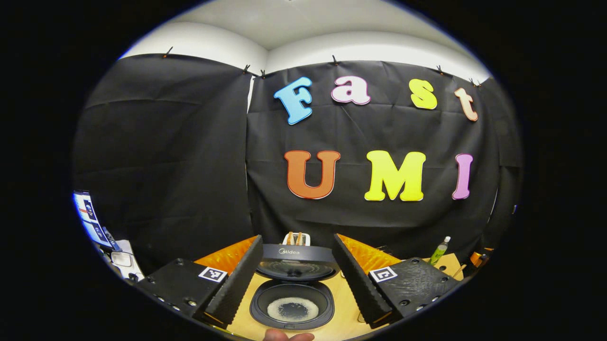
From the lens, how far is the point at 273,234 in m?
0.896

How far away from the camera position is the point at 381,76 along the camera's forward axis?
2.108 feet

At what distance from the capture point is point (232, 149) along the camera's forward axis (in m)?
0.825

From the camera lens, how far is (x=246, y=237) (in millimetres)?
901

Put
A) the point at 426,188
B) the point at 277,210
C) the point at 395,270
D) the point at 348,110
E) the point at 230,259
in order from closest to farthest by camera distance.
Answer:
1. the point at 395,270
2. the point at 230,259
3. the point at 426,188
4. the point at 348,110
5. the point at 277,210

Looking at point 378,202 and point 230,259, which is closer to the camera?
point 230,259

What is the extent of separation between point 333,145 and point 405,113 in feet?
1.505

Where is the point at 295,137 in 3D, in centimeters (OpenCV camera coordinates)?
(-3.9, -22.1, 82.9)

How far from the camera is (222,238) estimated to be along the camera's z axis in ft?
2.500

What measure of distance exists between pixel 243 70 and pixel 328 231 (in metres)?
1.309

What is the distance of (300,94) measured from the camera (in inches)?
31.58

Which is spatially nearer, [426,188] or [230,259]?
[230,259]

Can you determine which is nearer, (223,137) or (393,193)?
(393,193)

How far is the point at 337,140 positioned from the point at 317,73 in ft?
1.754

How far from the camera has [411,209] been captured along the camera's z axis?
0.600 meters

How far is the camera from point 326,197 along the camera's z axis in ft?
2.557

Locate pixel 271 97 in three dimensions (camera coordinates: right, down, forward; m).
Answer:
(-0.196, -0.546, 0.862)

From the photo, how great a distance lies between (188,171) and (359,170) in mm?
880

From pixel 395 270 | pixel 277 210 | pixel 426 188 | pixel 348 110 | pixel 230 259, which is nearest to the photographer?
pixel 395 270

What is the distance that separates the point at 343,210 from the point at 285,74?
1.036 meters

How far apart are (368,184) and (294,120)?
0.569 metres

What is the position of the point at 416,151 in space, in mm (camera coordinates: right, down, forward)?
(578, -117, 599)

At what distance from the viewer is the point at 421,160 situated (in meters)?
0.584
